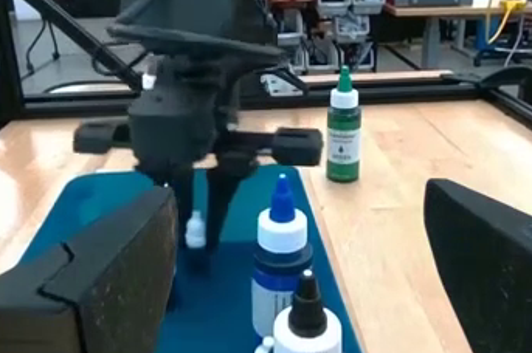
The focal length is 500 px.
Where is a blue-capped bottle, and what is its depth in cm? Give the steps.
Position in the image: (281, 257)
Endpoints: (254, 254), (310, 259)
Size in the image = sqrt((310 - 254)^2 + (259 - 254)^2) = 56 px
Real size: about 3.1 cm
Depth = focal length * real size / size in the image = 500 * 3.1 / 56 = 27.7 cm
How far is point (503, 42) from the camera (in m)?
2.994
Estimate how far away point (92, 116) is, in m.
0.769
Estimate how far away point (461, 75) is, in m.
0.828
